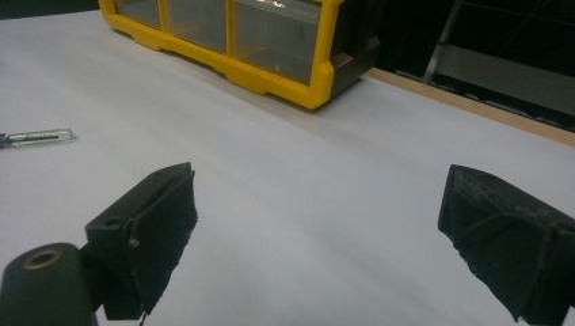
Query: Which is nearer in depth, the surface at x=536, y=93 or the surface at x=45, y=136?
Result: The surface at x=45, y=136
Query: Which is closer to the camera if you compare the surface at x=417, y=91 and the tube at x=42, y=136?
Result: The tube at x=42, y=136
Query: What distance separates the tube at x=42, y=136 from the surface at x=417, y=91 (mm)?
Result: 451 millimetres
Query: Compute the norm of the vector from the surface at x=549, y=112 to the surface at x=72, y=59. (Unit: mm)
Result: 1862 millimetres
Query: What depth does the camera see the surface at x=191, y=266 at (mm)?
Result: 169 millimetres
